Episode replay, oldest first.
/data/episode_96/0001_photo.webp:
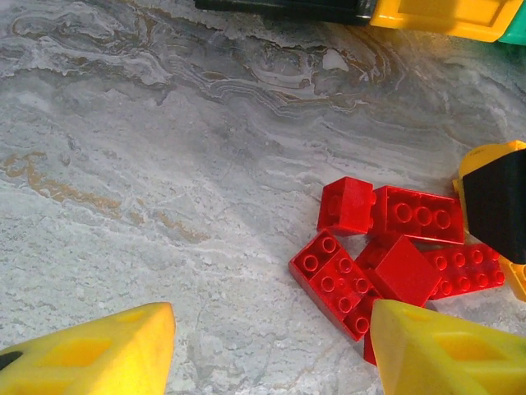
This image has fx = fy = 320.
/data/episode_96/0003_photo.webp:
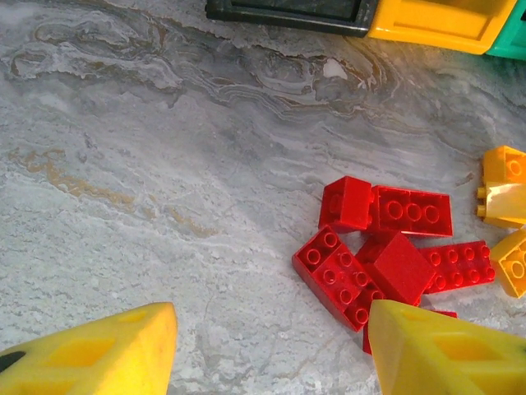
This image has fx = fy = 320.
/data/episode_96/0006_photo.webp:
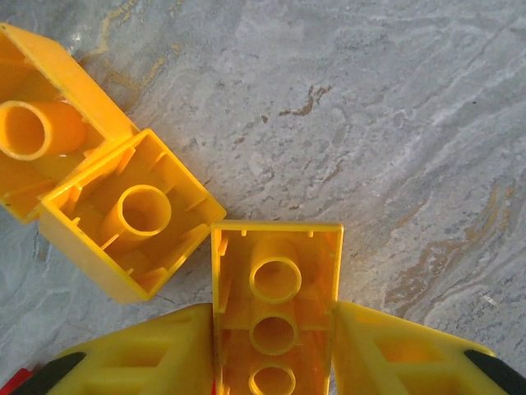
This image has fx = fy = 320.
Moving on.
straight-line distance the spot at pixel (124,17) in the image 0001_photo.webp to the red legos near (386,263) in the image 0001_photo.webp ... 22.6 centimetres
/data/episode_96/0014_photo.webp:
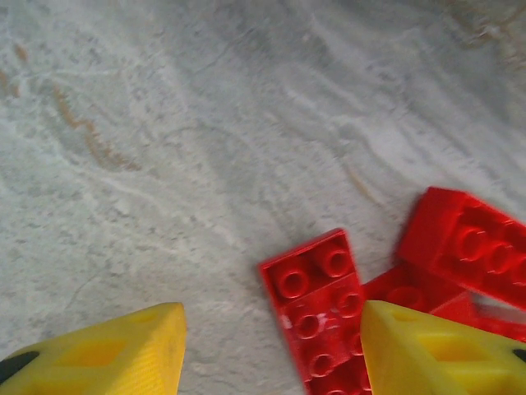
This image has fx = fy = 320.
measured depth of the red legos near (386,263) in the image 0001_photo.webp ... 19.1 centimetres
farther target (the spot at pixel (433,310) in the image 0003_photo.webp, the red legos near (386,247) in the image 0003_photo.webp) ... the spot at pixel (433,310) in the image 0003_photo.webp
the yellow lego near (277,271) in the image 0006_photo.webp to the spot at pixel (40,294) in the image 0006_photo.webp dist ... 8.2 centimetres
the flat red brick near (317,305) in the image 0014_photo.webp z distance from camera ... 10.8 centimetres
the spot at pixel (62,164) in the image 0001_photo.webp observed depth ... 18.1 centimetres
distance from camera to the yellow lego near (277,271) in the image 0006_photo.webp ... 8.7 centimetres
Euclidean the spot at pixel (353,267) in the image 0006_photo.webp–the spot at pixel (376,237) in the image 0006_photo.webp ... 1.2 centimetres
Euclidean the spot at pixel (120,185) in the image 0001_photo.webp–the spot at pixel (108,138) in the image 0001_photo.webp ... 2.9 centimetres
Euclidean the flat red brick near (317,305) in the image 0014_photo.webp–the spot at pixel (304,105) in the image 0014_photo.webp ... 7.0 centimetres
